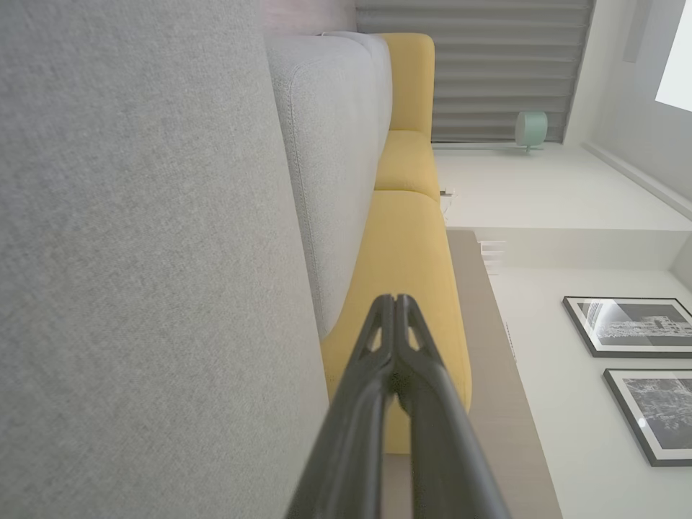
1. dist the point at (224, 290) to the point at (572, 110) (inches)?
163.1
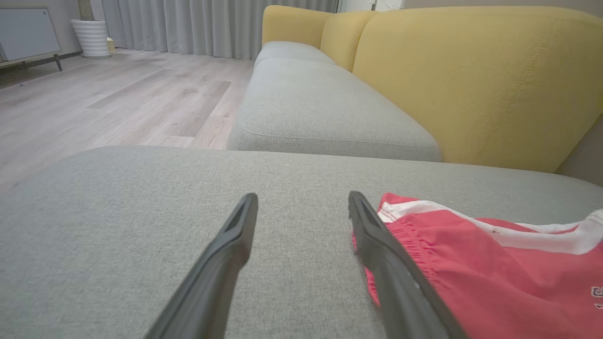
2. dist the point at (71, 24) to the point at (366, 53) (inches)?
125.3
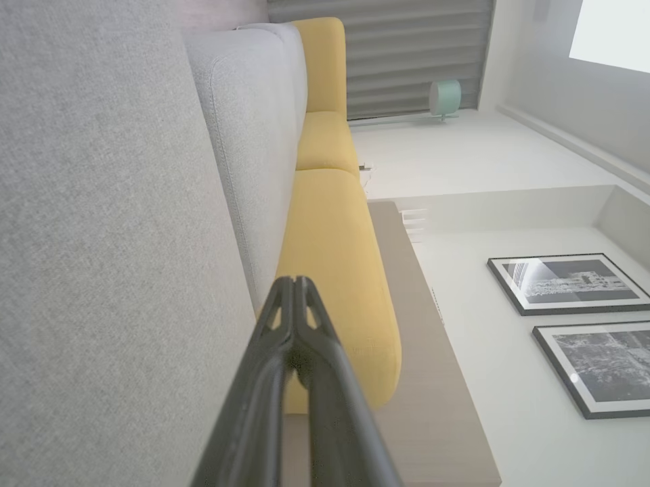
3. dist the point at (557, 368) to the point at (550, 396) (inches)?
5.4
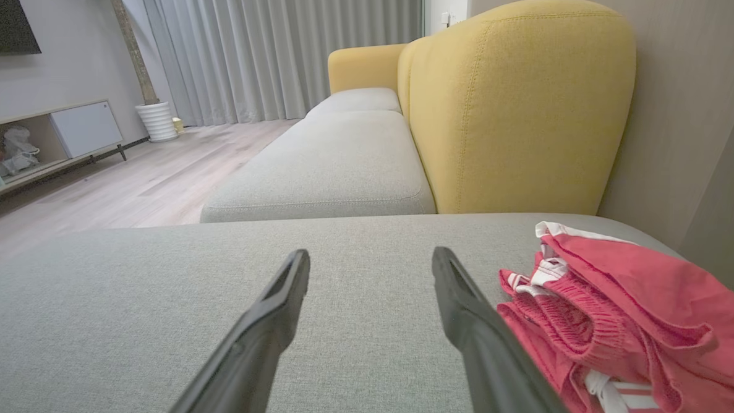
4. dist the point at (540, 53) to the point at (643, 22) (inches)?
8.2
